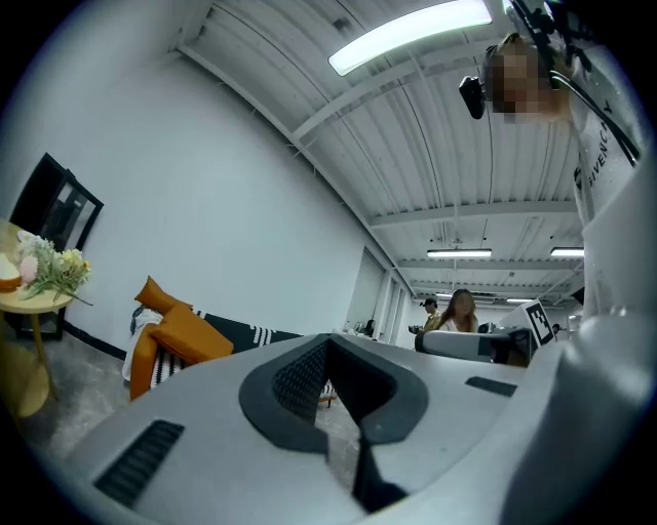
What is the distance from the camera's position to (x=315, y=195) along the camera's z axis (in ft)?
6.765

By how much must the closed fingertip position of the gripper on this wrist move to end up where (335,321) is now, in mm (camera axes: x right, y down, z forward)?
(118, 900, 2197)

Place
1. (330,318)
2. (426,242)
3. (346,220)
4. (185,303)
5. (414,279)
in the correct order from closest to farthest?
(185,303) < (330,318) < (346,220) < (426,242) < (414,279)

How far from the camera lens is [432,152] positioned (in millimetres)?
1345

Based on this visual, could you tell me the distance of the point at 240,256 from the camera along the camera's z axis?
1.345m

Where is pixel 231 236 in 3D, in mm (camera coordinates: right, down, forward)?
(-873, -219, 1282)

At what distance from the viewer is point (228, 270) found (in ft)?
4.130

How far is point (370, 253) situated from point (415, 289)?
8.346 ft

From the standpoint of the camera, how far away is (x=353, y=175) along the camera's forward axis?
2094mm

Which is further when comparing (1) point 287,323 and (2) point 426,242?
(2) point 426,242

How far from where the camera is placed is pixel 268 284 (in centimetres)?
154.7

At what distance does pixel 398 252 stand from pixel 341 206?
6.982 ft

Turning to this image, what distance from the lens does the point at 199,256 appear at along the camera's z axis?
42.48 inches

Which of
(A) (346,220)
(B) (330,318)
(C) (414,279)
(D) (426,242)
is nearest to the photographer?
(B) (330,318)

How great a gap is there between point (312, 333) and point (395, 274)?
3266 millimetres

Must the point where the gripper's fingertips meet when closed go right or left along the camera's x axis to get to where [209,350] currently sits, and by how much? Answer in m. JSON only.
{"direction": "left", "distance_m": 0.702}

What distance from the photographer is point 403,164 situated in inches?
65.48

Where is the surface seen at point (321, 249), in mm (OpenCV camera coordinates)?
(-73, -146, 2137)

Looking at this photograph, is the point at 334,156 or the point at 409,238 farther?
the point at 409,238

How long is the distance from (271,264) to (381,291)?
320.1 cm

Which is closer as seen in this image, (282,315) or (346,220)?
(282,315)

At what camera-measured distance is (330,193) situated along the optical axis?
7.493 feet

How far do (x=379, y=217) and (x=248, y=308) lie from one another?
98.26 inches

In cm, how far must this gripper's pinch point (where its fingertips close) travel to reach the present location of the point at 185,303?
133.4

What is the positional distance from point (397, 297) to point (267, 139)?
184.37 inches

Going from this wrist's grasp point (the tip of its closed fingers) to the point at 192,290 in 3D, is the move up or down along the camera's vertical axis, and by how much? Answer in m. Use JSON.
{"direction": "down", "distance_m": 0.197}

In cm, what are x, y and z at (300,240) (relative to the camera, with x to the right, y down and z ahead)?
(-32.6, -24.1, 186.2)
